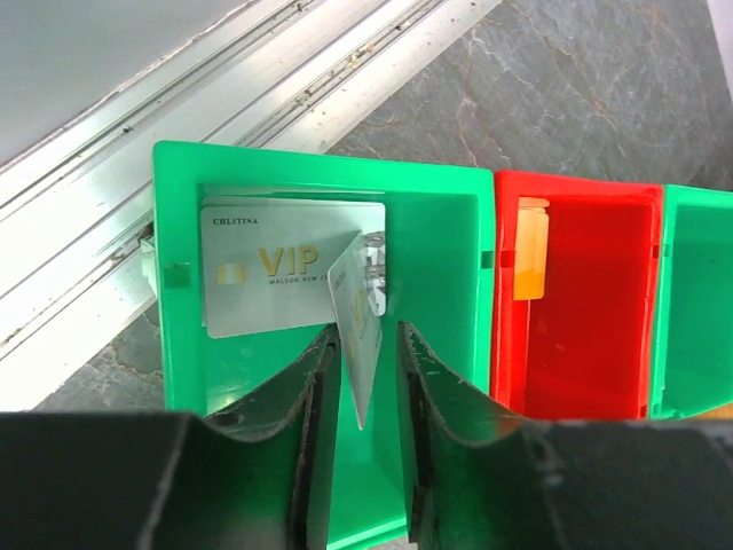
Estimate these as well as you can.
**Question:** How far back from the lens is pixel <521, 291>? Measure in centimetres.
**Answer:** 28.1cm

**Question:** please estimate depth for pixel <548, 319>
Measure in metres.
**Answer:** 0.292m

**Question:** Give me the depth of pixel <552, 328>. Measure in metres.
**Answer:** 0.291m

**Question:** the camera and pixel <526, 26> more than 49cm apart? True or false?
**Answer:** false

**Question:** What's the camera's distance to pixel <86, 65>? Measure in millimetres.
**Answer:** 178mm

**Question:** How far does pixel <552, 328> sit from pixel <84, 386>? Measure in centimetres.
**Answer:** 25.9cm

